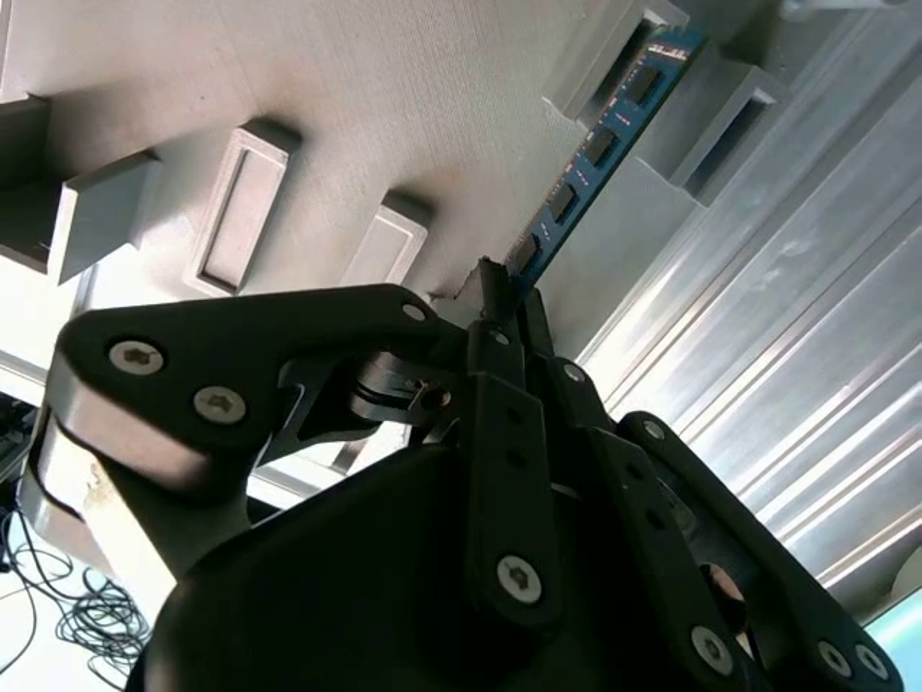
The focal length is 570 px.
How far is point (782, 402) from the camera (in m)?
0.230
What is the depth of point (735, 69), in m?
0.152
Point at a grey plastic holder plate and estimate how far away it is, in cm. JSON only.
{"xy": [254, 165], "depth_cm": 17.2}
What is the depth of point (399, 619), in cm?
6.3
